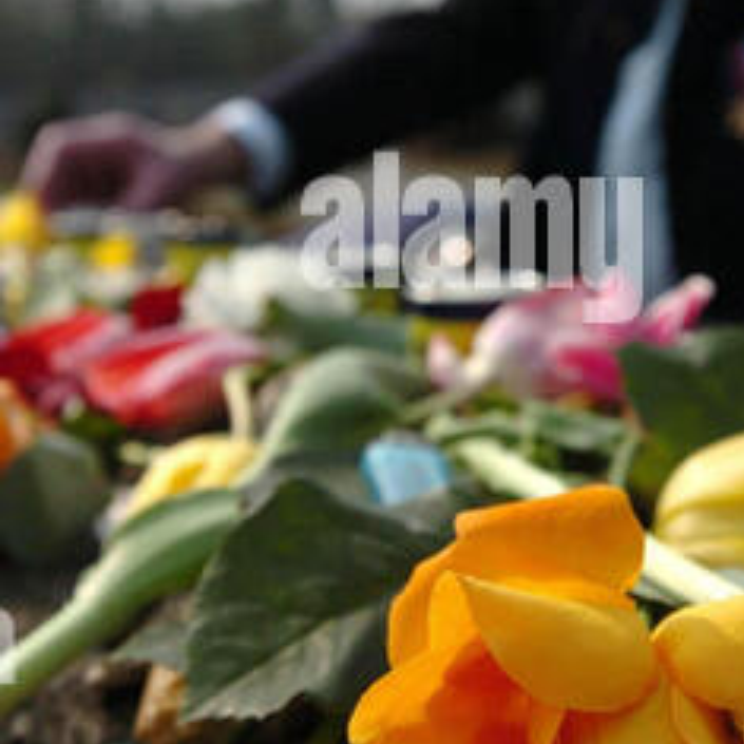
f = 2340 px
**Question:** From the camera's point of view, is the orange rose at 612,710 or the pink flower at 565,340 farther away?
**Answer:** The pink flower

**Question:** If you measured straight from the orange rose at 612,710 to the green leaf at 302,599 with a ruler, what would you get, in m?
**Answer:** 0.084 m

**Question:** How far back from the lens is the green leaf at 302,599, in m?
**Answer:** 0.430 m

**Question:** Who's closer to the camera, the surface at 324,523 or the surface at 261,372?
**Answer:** The surface at 324,523

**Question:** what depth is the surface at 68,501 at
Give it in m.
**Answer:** 0.583 m

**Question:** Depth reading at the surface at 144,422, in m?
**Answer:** 0.641 m

